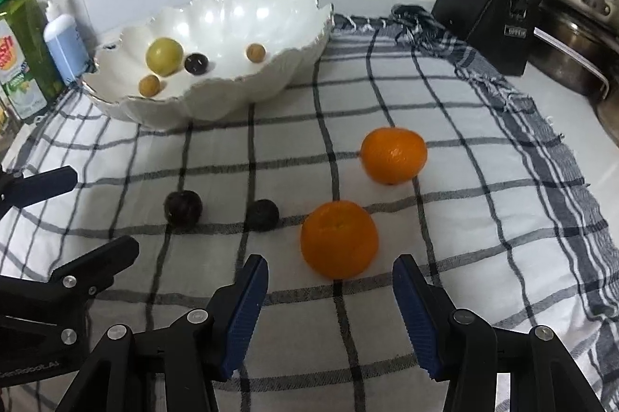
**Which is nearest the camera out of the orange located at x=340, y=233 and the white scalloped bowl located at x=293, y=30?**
That's the orange.

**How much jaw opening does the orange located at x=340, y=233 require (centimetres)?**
Probably around 4.3 cm.

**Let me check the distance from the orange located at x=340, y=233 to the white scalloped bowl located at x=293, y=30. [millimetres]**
Around 271 mm, point to point.

